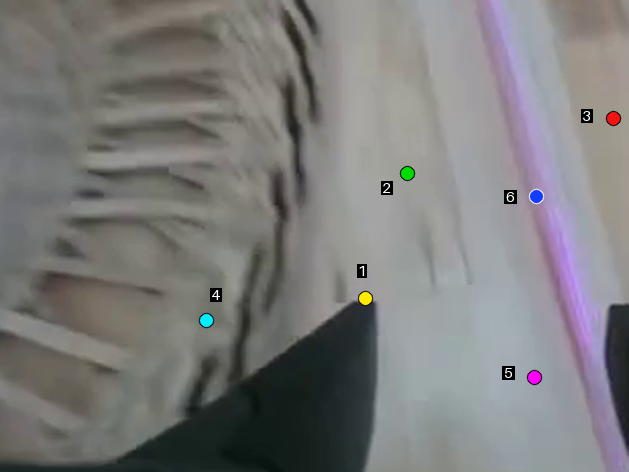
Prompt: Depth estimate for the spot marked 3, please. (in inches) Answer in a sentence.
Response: The distance between the lens and the spot marked 3 is 7.7 inches.

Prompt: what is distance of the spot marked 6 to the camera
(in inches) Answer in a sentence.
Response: In camera coordinates, the spot marked 6 has a depth of 7.4 inches.

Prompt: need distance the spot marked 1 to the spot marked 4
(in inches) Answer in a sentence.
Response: The Euclidean distance from the spot marked 1 to the spot marked 4 measures 1.6 inches.

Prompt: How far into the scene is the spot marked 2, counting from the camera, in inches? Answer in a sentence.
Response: The distance between the lens and the spot marked 2 is 7.5 inches.

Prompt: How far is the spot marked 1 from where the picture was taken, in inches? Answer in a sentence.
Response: The spot marked 1 is at a depth of 7.1 inches.

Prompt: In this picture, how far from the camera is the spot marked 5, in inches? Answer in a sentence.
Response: The distance from the camera to the spot marked 5 is 6.7 inches.

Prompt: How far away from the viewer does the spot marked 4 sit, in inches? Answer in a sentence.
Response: Along the camera's viewing axis, the spot marked 4 is 6.9 inches out.

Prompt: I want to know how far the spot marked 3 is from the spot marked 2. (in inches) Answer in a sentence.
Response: The distance of the spot marked 3 from the spot marked 2 is about 2.7 inches.

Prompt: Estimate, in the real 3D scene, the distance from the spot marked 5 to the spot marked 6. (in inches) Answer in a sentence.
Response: distance from the spot marked 5 to the spot marked 6 is roughly 2.1 inches

